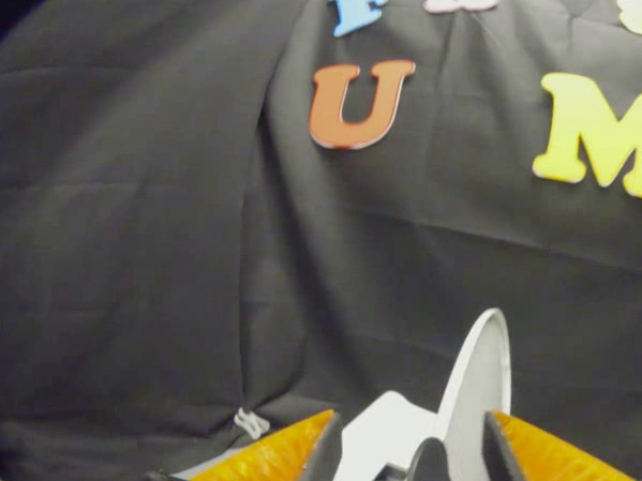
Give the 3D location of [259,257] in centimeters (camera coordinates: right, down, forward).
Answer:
(-21.6, 6.3, 119.8)

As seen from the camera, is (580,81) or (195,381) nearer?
(580,81)

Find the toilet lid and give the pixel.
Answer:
(481, 373)

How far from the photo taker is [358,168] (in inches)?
40.07

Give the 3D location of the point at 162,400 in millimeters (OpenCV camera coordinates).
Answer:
(-648, 626, 1060)

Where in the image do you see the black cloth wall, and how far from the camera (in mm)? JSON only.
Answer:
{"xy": [154, 244], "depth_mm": 937}

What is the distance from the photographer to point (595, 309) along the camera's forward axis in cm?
63.6

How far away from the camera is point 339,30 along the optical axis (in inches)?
39.15

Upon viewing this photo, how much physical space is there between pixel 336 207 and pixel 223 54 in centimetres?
68.5

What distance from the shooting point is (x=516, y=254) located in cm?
76.2

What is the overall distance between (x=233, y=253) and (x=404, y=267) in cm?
55.4

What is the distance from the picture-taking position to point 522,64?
0.696 m

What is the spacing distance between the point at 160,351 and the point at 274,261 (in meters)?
0.545

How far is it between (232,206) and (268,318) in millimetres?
476

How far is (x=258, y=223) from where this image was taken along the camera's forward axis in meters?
1.175

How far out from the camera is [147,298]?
0.958 meters

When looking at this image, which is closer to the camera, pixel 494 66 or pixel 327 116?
pixel 494 66

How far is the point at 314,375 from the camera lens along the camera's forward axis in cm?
123.4

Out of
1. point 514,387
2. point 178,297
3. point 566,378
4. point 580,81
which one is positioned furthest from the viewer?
point 178,297
